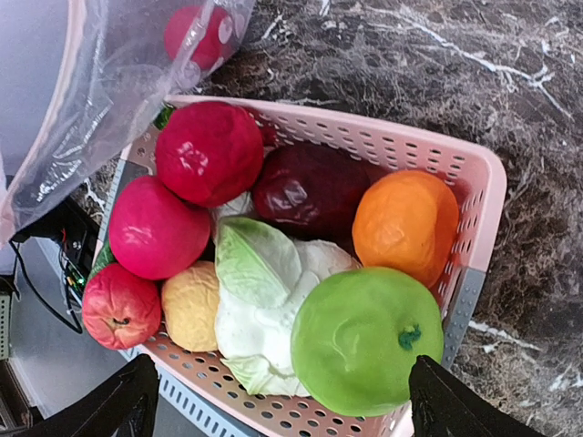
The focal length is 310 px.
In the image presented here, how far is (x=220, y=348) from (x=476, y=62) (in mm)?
313

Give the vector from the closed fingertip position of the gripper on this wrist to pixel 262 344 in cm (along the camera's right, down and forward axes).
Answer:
(-1.3, 2.6, 9.1)

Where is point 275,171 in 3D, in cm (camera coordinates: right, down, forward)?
(-0.5, -3.2, 20.8)

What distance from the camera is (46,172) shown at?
13.2 cm

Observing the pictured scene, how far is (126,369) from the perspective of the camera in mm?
79

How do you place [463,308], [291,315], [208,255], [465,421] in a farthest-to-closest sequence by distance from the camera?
1. [208,255]
2. [291,315]
3. [463,308]
4. [465,421]

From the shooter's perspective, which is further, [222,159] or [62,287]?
[62,287]

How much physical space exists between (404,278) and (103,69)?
179 millimetres

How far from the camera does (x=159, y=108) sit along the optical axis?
227 mm

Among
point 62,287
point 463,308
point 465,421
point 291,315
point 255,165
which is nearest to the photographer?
point 465,421

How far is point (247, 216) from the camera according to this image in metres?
0.236

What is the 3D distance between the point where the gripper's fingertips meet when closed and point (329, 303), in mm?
47

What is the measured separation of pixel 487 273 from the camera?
202 mm

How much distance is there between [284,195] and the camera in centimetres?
20.3

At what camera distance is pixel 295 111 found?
0.191 m

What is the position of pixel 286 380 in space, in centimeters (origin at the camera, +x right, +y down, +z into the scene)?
(0.2, 10.1, 17.8)

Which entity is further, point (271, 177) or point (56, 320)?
point (56, 320)

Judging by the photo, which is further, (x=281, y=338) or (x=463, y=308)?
(x=281, y=338)

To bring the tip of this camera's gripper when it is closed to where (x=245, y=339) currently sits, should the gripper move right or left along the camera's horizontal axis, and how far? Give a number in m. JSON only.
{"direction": "left", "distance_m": 0.024}

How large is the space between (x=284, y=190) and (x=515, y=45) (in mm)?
259

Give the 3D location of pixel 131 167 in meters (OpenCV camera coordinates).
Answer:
(-0.140, -0.047, 0.262)

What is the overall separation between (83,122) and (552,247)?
326mm

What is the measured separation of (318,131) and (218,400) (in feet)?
0.649

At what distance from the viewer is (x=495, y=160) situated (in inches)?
5.47

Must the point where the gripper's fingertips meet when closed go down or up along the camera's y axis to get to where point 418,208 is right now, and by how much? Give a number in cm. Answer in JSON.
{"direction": "up", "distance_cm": 5.7}

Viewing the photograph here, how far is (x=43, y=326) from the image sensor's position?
44.8 cm

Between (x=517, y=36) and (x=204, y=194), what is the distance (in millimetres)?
315
